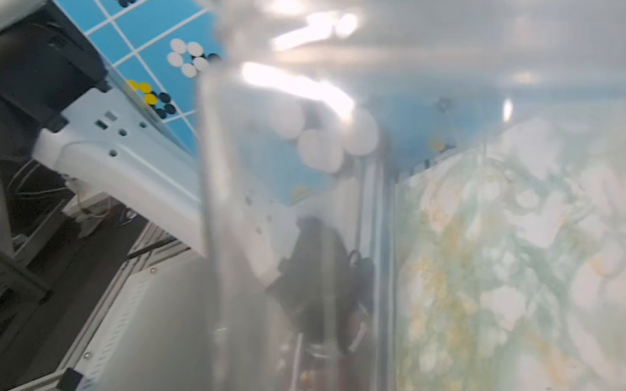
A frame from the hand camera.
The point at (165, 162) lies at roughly 40 centimeters from the camera.
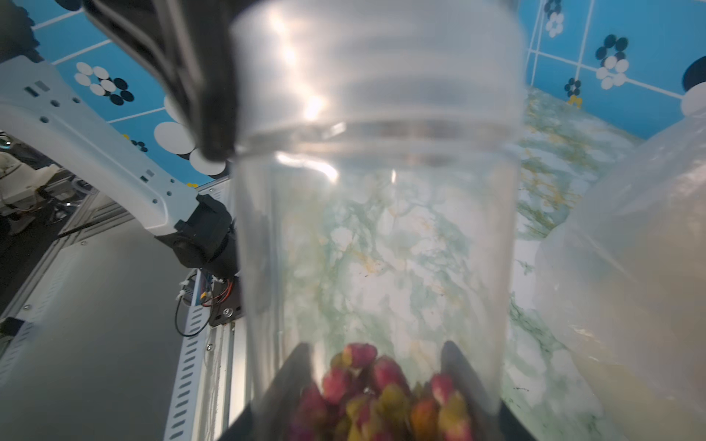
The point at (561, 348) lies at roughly 29 centimeters from the camera.
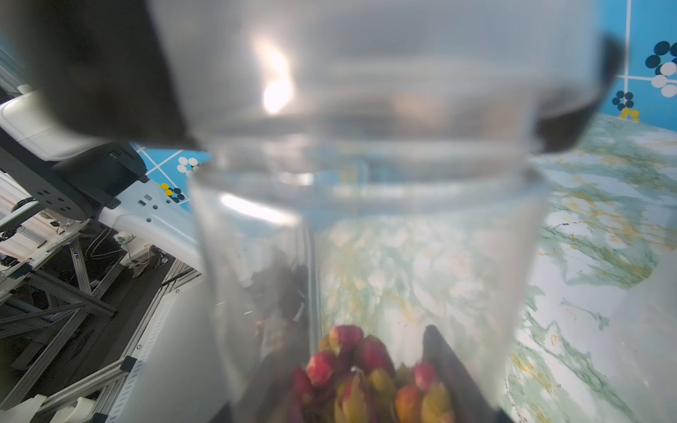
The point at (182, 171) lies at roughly 63 centimeters from the camera.
